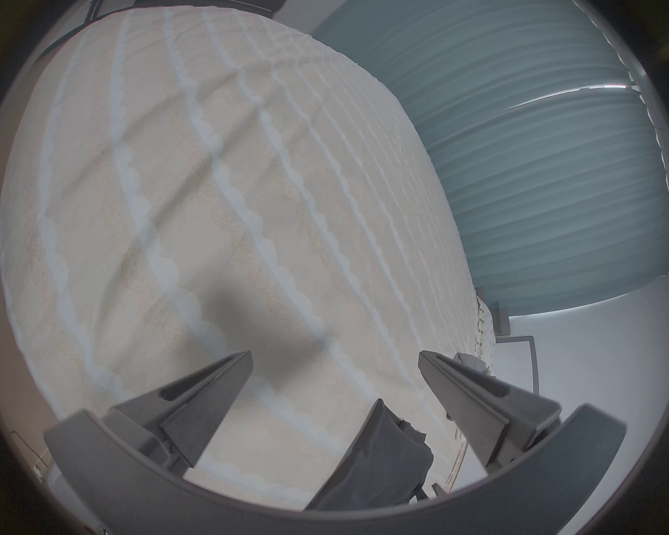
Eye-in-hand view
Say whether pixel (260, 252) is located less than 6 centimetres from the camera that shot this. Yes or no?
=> no
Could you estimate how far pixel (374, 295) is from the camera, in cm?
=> 24.6 centimetres from the camera.
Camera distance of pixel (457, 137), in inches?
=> That's 38.0 inches.
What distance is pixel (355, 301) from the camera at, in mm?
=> Its depth is about 218 millimetres.
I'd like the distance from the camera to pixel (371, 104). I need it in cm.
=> It's roughly 43.0 centimetres from the lens.
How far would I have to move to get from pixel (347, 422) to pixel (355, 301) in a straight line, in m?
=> ~0.147 metres
